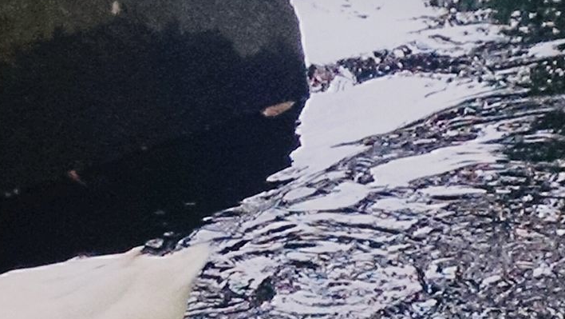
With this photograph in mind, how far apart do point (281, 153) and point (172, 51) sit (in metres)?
0.81

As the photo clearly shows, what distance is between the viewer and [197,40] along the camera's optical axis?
559 centimetres

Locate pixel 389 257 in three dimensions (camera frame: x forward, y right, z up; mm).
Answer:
(3955, 390, -359)

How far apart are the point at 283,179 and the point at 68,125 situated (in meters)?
1.07

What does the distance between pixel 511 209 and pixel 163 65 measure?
78.1 inches

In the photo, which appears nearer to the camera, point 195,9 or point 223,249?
point 223,249

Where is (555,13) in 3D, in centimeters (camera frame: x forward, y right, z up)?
(662, 165, 88)

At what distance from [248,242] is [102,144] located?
1304 millimetres

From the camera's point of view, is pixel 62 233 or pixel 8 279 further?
pixel 62 233

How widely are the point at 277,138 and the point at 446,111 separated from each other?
0.85m

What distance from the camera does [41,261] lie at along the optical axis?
4.17m

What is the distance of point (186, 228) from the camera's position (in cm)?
440

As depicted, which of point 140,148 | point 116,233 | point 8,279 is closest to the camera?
point 8,279

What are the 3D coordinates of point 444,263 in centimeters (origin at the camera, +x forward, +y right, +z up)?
(389, 58, -37)

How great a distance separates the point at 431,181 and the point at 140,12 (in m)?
1.70

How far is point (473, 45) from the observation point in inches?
247

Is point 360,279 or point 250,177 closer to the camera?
point 360,279

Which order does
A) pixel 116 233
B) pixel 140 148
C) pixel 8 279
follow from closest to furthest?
pixel 8 279 < pixel 116 233 < pixel 140 148

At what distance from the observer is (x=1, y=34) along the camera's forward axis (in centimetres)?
484

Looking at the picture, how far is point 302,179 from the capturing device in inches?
188

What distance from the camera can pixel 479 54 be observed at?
6.13 metres

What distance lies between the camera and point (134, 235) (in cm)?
437

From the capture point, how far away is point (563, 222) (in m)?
4.12
